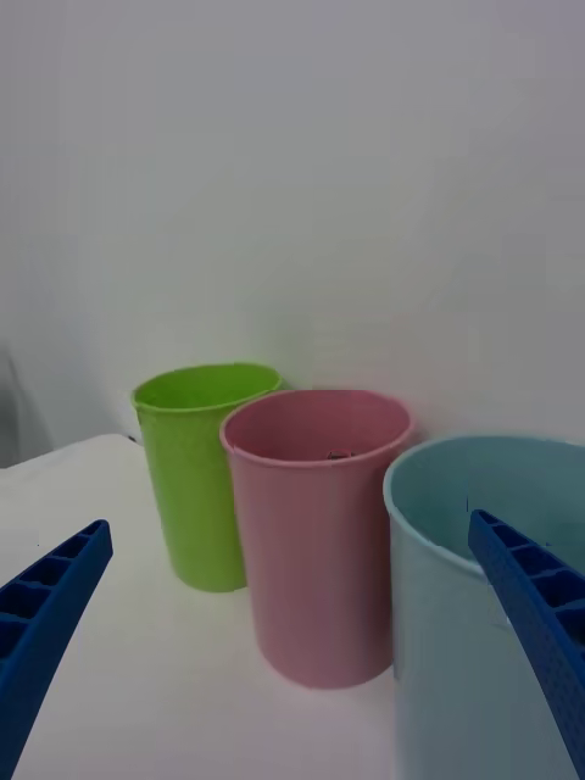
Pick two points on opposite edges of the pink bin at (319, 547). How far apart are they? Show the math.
True size ≈ 26.7 cm
Edge pixels: (318, 390), (318, 687)
Size in the image = 687 - 390 = 297 px
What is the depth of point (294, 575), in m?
0.377
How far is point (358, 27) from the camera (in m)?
0.388
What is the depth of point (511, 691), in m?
0.244
